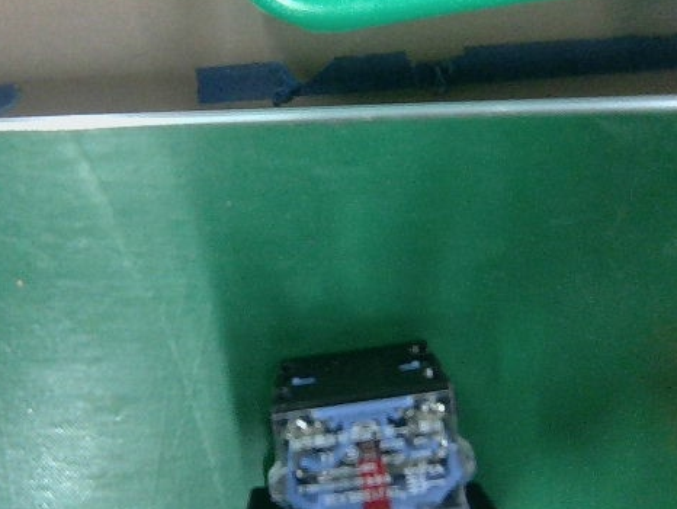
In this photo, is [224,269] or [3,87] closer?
[224,269]

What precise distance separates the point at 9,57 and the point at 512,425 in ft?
0.546

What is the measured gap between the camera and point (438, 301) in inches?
5.93

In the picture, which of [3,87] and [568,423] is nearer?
[568,423]

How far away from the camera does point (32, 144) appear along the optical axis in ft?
0.420

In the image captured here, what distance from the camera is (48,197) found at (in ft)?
0.438

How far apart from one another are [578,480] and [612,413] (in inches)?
0.76

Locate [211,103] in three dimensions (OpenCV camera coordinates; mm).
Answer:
(-36, -43, 193)

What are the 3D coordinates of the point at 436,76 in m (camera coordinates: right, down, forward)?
(0.028, -0.050, 0.194)

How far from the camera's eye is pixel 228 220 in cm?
13.8

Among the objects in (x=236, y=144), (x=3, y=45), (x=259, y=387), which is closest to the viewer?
(x=236, y=144)

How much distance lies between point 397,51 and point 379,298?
78 millimetres

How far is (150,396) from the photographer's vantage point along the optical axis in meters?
0.156

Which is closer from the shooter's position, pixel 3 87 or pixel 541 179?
pixel 541 179

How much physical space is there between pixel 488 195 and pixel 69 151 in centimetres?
8.3

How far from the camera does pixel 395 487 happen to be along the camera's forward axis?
132 mm

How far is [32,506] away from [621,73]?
0.641 feet

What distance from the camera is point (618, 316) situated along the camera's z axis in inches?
5.94

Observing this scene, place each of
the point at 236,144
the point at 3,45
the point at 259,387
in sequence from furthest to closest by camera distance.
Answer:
the point at 3,45 > the point at 259,387 > the point at 236,144

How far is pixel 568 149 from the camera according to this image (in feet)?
0.437

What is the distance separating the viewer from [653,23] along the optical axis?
7.57 inches

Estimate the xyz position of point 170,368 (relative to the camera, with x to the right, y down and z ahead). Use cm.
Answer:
(-3.9, 2.6, 15.4)

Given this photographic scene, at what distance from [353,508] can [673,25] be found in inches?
6.18
